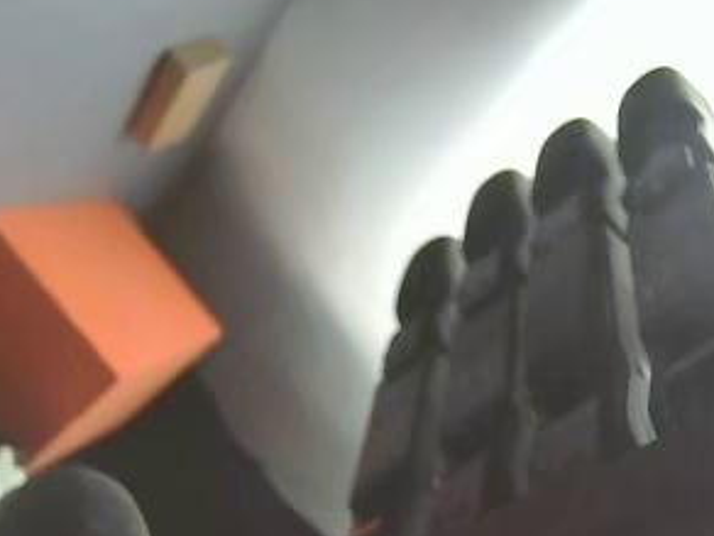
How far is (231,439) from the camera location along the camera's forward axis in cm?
59.6

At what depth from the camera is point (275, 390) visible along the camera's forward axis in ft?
1.86

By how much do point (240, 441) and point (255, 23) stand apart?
12.07 inches

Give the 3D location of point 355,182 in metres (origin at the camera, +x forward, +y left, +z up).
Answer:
(0.465, 0.000, 0.047)

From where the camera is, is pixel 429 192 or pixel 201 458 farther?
pixel 201 458

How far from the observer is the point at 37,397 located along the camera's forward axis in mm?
394

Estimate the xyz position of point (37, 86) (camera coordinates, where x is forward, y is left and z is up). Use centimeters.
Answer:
(34.2, 12.4, 6.9)

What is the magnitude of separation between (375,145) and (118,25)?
0.15 m

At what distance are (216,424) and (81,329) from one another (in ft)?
0.76

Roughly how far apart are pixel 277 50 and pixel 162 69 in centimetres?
7.9

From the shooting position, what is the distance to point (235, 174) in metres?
0.50

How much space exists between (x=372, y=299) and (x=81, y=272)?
0.17 m

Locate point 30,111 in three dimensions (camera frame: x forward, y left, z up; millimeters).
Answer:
(353, 131, 62)

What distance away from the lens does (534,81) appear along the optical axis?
394 mm

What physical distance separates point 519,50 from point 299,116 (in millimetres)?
130

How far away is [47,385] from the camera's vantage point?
1.285ft

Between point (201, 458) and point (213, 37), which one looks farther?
point (201, 458)

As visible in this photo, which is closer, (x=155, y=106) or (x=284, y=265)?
(x=155, y=106)

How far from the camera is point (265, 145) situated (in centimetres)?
48.3

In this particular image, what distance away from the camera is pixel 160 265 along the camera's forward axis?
46.8 centimetres

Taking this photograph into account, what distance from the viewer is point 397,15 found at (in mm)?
413
